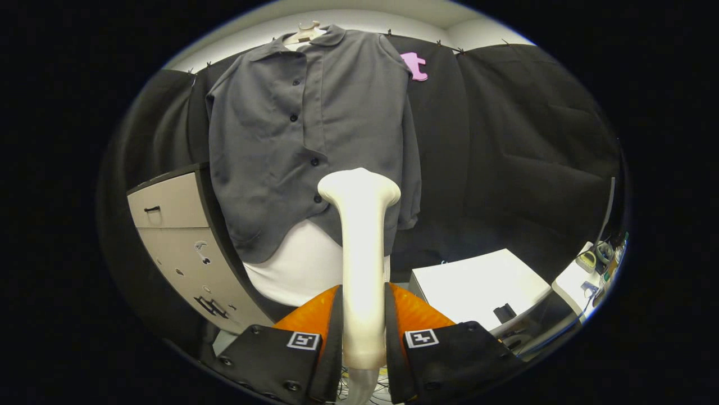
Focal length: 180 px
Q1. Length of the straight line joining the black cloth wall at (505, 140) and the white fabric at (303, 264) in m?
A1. Approx. 1.140 meters.

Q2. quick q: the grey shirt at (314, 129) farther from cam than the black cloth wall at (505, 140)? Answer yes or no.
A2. No.

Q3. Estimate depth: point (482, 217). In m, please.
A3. Approx. 0.991 meters.

